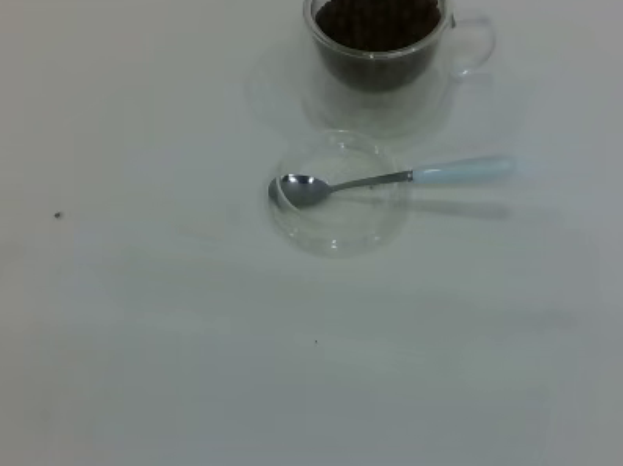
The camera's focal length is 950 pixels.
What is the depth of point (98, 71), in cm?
66.3
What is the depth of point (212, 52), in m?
0.667
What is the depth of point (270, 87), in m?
0.647
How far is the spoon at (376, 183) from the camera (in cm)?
59.2
